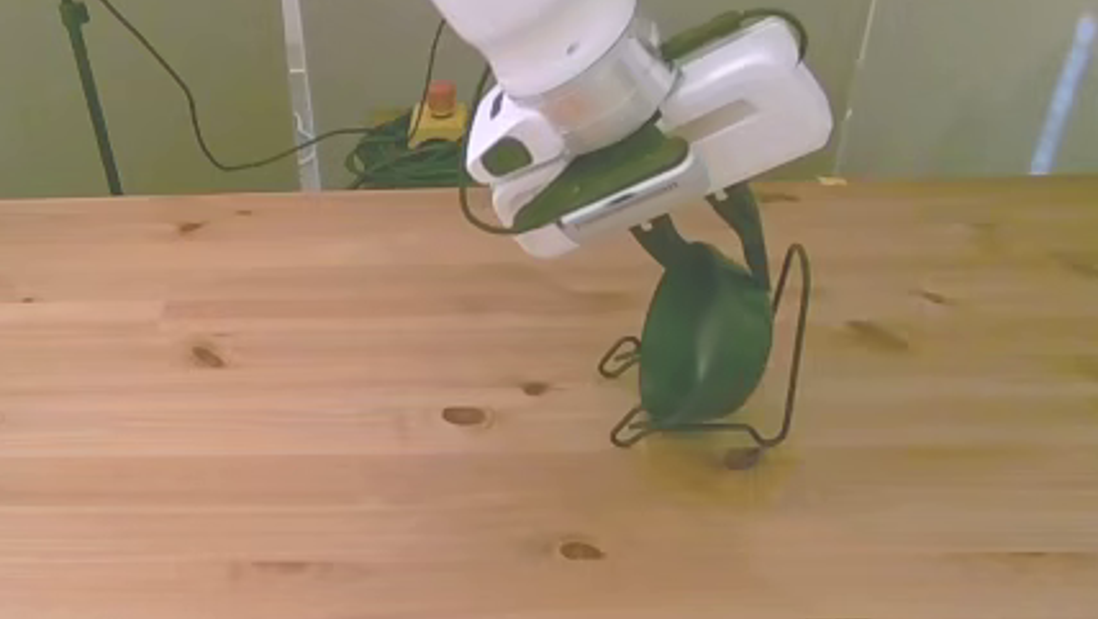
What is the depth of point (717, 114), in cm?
55.3
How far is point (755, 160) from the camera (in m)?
0.566
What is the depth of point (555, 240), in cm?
63.5
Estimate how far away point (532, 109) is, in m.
0.546
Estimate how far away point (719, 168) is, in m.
0.574
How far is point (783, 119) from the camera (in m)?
0.544
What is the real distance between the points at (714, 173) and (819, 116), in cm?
6.4
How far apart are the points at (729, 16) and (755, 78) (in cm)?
3.5
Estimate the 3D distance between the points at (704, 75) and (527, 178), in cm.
11.5
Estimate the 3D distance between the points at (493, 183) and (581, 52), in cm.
10.7
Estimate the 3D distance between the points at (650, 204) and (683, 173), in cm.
3.0
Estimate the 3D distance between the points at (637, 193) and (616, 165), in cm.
2.3
